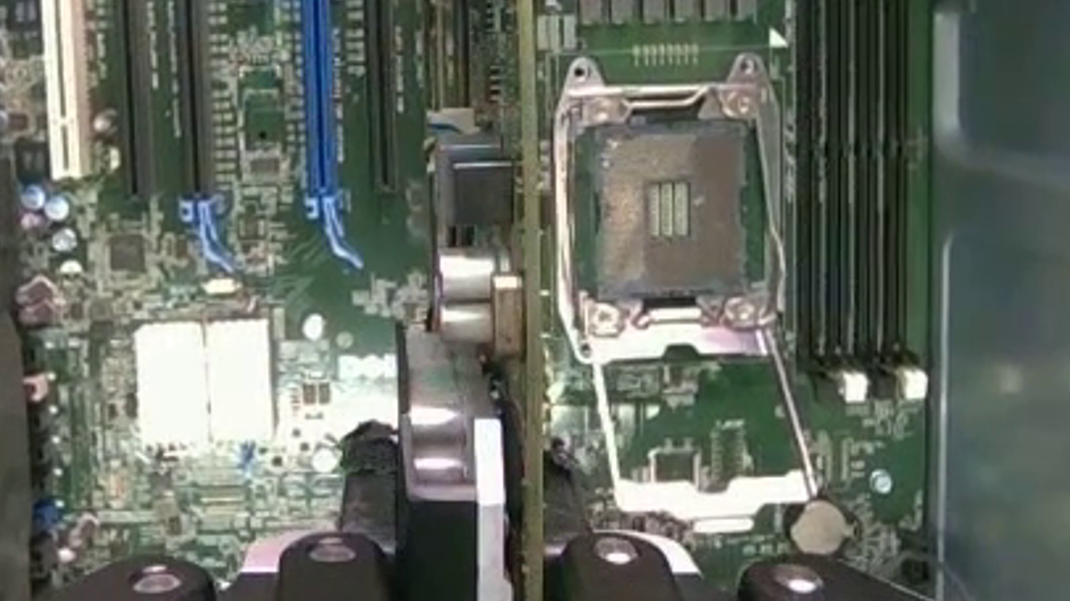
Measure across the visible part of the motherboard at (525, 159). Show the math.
True size ≈ 30.5 cm
Opposite edges: (14, 168), (926, 153)
Apparent size = √((926 − 14)² + (168 − 153)²) = 912 px
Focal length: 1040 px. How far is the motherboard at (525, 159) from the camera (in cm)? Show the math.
Depth = focal length × true size / apparent size = 1040 × 30.5 / 912 = 34.8 cm
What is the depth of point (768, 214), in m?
0.347
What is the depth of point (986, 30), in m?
0.320
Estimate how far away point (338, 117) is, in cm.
34.3
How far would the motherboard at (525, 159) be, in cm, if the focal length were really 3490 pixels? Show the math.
Depth = focal length × true size / apparent size = 3490 × 30.5 / 912 = 116.7 cm
